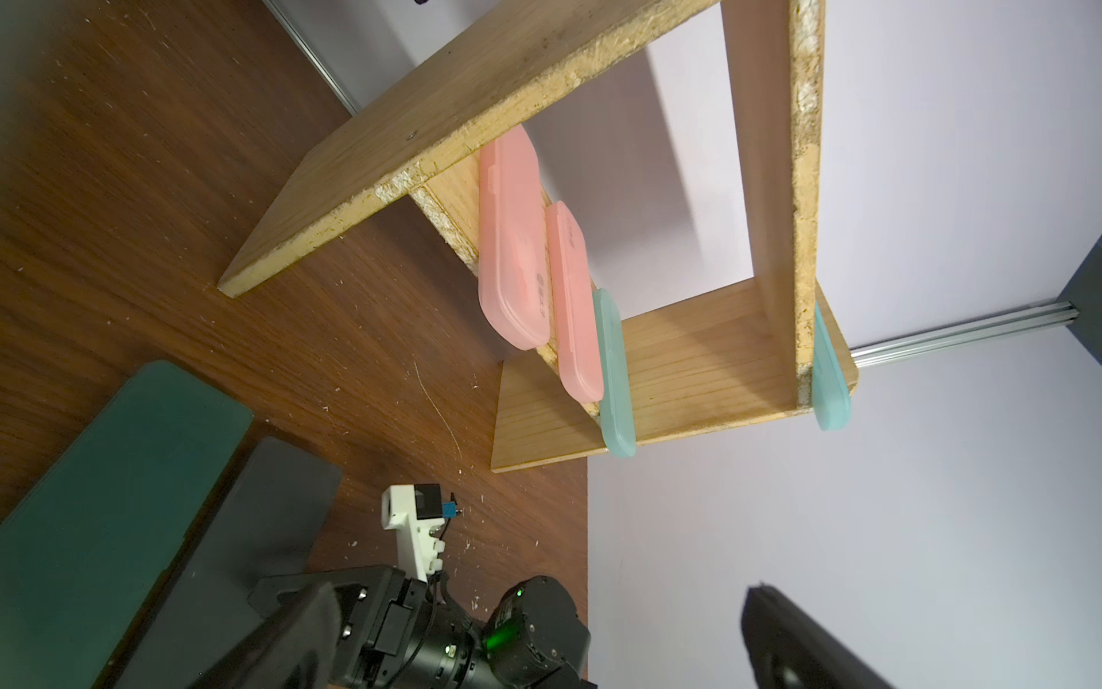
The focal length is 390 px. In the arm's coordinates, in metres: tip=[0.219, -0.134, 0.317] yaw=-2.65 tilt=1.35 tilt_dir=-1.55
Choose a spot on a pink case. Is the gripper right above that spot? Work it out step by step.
Pink case: pixel (575, 324)
Spot straight below the gripper: (43, 626)
Offset right in the picture ≈ 0.178 m
Offset up in the picture ≈ 0.238 m
Picture right, in the arm's axes = (cos(yaw), sin(yaw)) = (cos(-2.65), sin(-2.65)) = (-0.882, -0.472)
Picture up, in the arm's axes = (-sin(yaw), cos(yaw)) = (0.472, -0.882)
Move = offset right × picture right + offset up × picture up = 0.178 × (-0.882, -0.472) + 0.238 × (0.472, -0.882) = (-0.045, -0.294) m
New position = tip + move = (0.219, -0.134) + (-0.045, -0.294) = (0.174, -0.428) m
Length of the move = √((-0.045)² + (-0.294)²) = 0.297 m
Lined up (within 0.02 m)? 0.297 ≥ 0.02, so no
